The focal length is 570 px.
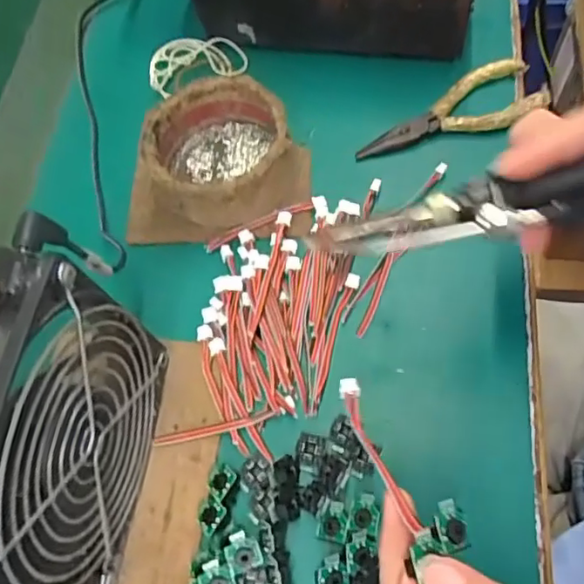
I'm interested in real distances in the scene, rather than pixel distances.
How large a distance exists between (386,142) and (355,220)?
6.1 cm

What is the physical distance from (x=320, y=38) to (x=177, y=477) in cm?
28.9

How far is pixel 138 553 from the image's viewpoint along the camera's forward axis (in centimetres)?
28.6

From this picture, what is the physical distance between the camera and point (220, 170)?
365 mm

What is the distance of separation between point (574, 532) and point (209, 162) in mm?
373

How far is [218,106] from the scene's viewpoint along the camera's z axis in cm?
36.9

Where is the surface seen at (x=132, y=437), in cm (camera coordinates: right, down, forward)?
(-7.2, 6.8, 28.1)

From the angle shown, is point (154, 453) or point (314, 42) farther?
point (314, 42)

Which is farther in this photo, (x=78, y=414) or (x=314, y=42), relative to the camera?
(x=314, y=42)

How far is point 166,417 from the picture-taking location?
1.016 feet

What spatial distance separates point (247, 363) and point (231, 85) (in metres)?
0.17

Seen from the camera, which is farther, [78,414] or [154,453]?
[154,453]

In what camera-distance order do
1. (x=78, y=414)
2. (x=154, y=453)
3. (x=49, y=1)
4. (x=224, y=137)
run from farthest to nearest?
(x=49, y=1) → (x=224, y=137) → (x=154, y=453) → (x=78, y=414)

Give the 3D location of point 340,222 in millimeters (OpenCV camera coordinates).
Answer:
(31, -42, 337)

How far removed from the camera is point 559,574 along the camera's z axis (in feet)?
1.29

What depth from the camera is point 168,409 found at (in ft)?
1.02

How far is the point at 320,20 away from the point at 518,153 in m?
0.22

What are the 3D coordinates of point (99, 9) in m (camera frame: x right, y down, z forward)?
(-0.137, -0.209, 0.445)

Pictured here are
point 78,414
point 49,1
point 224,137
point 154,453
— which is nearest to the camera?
point 78,414

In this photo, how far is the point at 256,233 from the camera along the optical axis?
34.7 centimetres

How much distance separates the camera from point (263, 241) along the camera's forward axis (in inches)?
13.61

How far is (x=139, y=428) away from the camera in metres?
0.29

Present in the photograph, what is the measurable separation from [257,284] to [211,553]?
0.449ft
